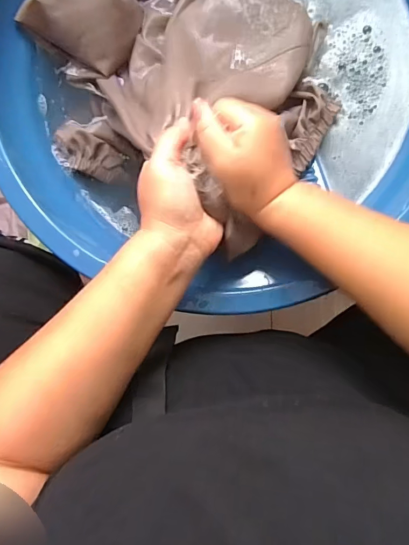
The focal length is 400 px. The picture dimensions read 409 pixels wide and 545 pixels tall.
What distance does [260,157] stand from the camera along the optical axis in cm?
29.8

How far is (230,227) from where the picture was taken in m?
0.34

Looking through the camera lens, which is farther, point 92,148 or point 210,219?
point 92,148

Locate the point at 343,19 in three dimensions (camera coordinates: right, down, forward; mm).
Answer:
(151, -276, 409)

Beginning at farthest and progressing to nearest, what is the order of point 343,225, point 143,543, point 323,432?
point 343,225 > point 323,432 > point 143,543

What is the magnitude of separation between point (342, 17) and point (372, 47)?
0.05m

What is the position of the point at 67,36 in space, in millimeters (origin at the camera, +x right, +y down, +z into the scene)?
(-142, -248, 413)

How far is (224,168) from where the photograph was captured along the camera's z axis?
30.0 cm

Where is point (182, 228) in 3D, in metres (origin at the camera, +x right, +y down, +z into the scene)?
(-0.016, -0.034, 0.301)

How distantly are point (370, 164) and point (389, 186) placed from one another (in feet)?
0.12

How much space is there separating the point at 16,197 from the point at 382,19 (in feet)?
1.38

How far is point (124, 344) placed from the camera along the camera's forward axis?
304 mm

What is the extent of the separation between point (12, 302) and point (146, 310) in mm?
138

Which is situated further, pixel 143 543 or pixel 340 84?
pixel 340 84

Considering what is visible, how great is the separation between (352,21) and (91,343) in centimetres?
41.6

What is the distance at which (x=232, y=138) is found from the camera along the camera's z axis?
29.8cm

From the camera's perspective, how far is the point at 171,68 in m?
0.36

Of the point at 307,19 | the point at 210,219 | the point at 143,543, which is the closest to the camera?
the point at 143,543

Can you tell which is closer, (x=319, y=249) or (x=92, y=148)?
(x=319, y=249)

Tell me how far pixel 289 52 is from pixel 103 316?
12.40 inches

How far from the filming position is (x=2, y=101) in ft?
1.35

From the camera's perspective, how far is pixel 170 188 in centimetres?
29.5

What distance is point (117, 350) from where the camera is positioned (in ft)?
0.99
